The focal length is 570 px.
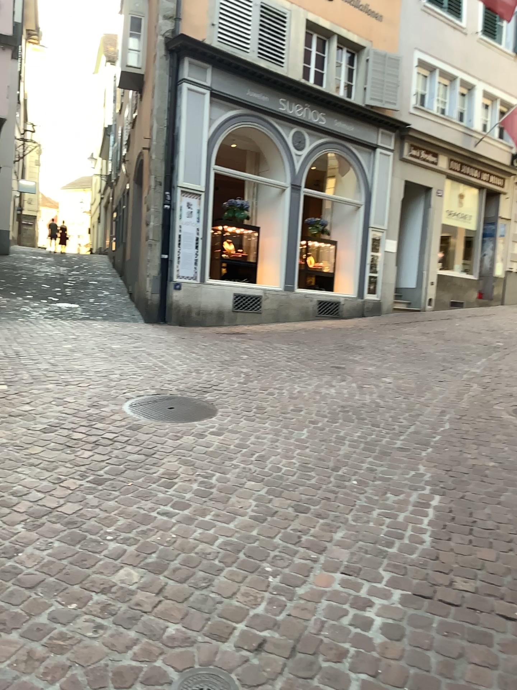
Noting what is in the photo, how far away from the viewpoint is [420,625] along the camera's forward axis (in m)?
2.04

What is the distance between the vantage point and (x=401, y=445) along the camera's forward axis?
4.00m

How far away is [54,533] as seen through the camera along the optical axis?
96.4 inches

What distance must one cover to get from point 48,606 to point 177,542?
2.04 feet

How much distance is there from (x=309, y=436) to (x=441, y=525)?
1364mm

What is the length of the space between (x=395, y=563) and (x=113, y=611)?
118 centimetres

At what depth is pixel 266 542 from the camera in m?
2.56

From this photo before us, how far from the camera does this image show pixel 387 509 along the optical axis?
117 inches

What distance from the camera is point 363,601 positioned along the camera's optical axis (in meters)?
2.17

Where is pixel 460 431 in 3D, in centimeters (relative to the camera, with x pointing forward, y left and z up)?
(433, -153, -71)

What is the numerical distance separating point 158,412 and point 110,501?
1.45 metres

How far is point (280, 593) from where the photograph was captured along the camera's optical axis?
2195 millimetres

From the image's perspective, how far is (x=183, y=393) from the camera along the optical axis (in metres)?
4.77

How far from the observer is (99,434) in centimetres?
366

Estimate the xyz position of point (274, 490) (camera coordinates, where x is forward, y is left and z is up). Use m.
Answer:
(3.11, -0.09, -0.83)

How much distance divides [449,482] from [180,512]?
1.60 m

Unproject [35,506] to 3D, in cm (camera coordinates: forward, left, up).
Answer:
(266, 103, -78)

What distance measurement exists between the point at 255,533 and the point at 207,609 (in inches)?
23.4
